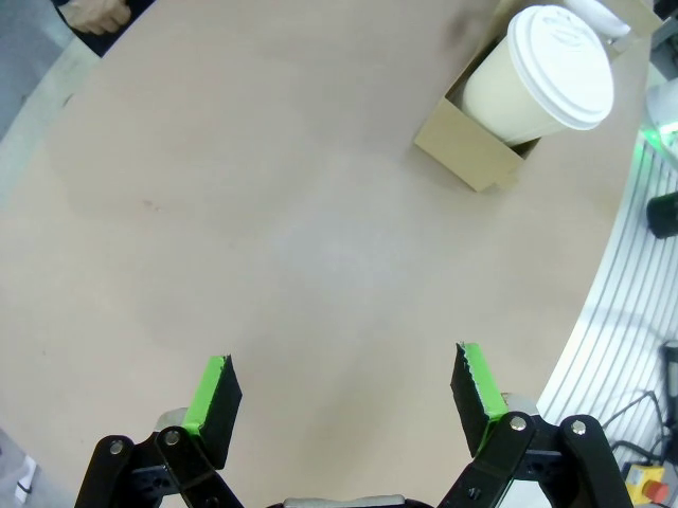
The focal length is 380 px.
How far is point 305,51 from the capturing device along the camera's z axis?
0.366 m

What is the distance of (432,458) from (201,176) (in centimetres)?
35.1

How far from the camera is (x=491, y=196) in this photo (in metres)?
0.365

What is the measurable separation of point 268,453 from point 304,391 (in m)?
0.071

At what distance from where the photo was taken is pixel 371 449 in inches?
12.92

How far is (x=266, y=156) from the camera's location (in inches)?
13.77

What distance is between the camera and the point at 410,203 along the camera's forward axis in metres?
0.357

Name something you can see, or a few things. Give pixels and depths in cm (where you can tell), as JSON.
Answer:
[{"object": "carrier", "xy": [466, 148], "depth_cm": 31.2}, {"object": "cup", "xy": [541, 75]}]

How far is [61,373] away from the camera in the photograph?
30.7cm

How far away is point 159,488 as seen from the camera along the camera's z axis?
0.282 feet

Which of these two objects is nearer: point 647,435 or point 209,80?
point 209,80

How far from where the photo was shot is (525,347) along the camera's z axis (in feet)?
1.155

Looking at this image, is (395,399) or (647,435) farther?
(647,435)

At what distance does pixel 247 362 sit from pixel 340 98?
0.269 m

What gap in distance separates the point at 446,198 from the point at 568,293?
0.565 feet

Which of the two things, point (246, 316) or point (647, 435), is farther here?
point (647, 435)

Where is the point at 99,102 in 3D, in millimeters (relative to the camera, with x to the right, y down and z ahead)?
(-264, -174, 340)

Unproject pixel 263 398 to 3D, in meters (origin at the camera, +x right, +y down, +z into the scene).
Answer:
(-0.068, 0.125, 0.326)
